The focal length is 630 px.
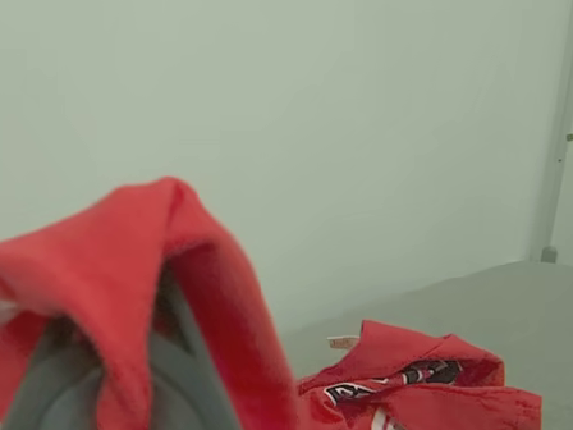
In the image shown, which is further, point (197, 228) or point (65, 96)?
point (65, 96)

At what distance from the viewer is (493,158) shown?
1.733m

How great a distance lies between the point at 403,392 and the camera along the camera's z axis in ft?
1.846

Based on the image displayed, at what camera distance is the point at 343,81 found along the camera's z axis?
1212 mm

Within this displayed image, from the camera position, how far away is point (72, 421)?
0.066 meters

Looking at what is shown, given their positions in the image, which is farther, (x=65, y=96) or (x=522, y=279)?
(x=522, y=279)

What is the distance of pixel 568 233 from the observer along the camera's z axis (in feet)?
5.736

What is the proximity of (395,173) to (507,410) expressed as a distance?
0.913 meters

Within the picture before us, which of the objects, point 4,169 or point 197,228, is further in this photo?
point 4,169

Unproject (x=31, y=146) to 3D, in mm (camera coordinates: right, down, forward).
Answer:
(-325, -91, 763)

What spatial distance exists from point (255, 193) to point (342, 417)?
0.612 m

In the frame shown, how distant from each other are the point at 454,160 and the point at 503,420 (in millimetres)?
1113

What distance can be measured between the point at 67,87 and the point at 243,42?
0.319 metres

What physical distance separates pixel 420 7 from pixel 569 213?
0.698m

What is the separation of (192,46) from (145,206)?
874 mm

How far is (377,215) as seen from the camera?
139.8 centimetres

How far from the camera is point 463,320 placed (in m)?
0.936

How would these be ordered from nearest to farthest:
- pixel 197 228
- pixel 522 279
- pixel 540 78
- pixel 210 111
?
pixel 197 228, pixel 210 111, pixel 522 279, pixel 540 78

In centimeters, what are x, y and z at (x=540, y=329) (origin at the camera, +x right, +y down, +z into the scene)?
(31.3, 14.8, 90.8)

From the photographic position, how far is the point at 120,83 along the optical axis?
2.760 ft

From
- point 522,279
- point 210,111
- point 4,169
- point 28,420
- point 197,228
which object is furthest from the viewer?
point 522,279

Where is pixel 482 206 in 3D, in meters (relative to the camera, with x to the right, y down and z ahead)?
(0.472, -0.018, 1.756)

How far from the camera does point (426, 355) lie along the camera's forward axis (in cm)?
56.5
